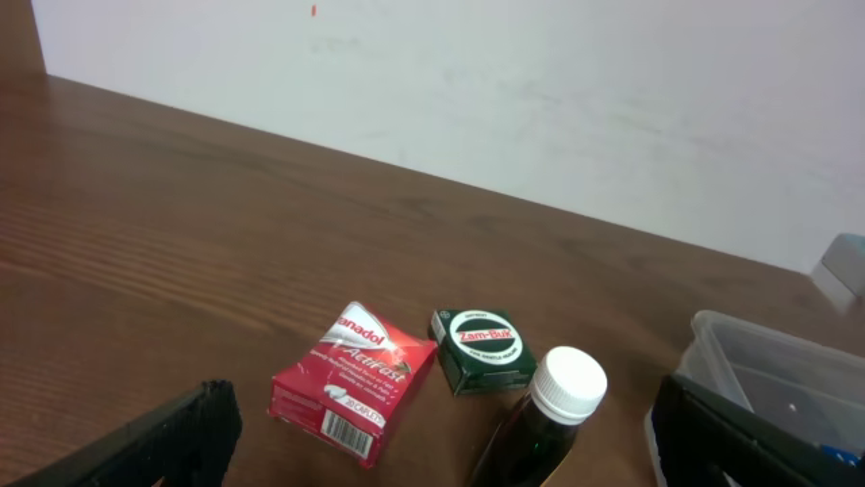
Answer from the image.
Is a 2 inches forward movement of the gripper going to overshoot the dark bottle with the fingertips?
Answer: no
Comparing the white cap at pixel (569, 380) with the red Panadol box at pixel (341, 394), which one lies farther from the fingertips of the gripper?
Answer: red Panadol box
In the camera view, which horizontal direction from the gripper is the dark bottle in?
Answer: right
